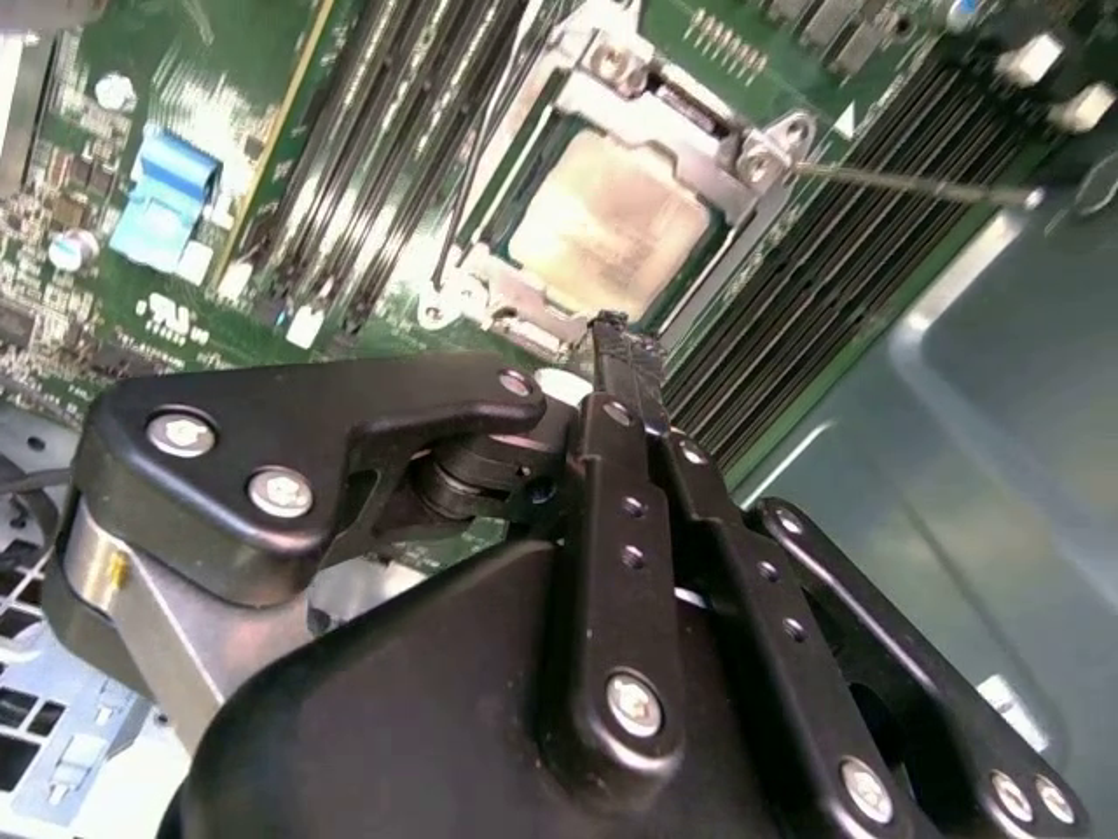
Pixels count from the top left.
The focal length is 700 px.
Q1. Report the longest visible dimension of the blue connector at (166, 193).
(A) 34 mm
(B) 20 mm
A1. A

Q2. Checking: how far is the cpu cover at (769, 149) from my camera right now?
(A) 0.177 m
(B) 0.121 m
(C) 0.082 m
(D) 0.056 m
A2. A

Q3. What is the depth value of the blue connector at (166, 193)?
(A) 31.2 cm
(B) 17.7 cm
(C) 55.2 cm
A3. B

